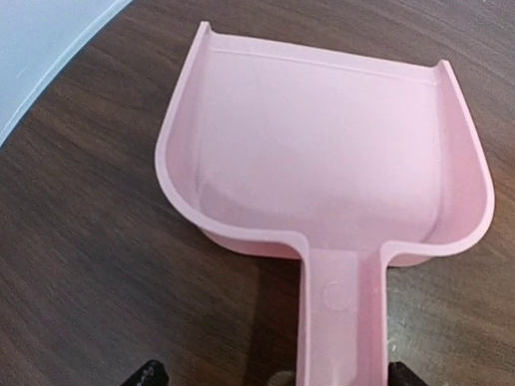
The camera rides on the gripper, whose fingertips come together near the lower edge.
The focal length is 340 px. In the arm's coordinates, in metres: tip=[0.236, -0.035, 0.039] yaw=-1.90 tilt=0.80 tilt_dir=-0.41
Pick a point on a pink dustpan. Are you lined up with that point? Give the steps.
Pink dustpan: at (335, 161)
Going straight down, the gripper lands at: (268, 370)
Error right in the picture ≈ 0.029 m
Error up in the picture ≈ 0.091 m
Picture right, in the arm's axes = (cos(yaw), sin(yaw)) = (cos(-1.90), sin(-1.90)) = (-0.323, -0.946)
Picture up, in the arm's axes = (-sin(yaw), cos(yaw)) = (0.946, -0.323)
Move = error right × picture right + error up × picture up = 0.029 × (-0.323, -0.946) + 0.091 × (0.946, -0.323) = (0.077, -0.057) m
New position = tip + move = (0.236, -0.035) + (0.077, -0.057) = (0.313, -0.092) m
Length of the move = √(0.077² + (-0.057)²) = 0.096 m
Lined up (within 0.02 m)? 0.096 ≥ 0.02, so no
